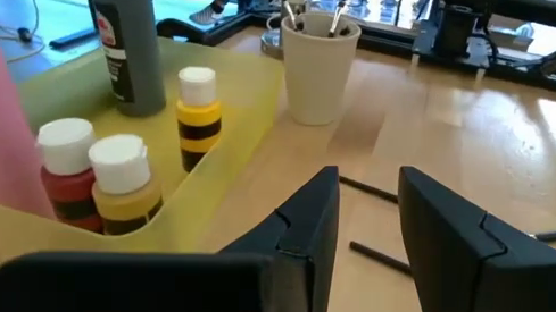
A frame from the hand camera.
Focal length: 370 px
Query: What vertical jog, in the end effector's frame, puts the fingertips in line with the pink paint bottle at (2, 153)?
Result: You'd move 3.7 centimeters down.
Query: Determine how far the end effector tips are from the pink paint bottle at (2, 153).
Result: Distance is 22.9 centimeters.
